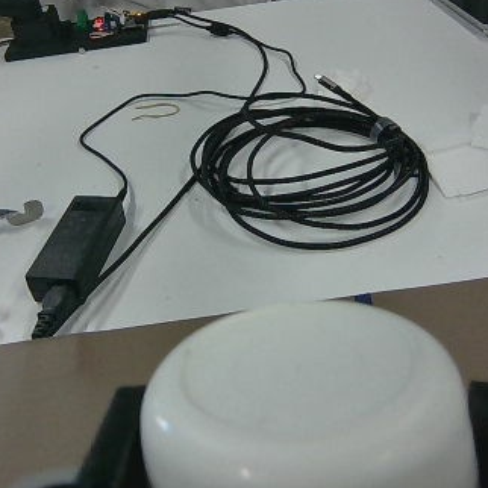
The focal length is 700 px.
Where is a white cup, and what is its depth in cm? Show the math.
Location: (305, 411)
Edge pixels: (143, 412), (467, 412)
Apparent span = 467 - 143 = 324 px
Physical span ~ 5.5 cm
Depth = focal length * physical span / apparent span = 700 * 5.5 / 324 = 11.9 cm
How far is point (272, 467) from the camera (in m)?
0.105
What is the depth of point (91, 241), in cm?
58.5
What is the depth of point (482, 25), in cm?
87.6
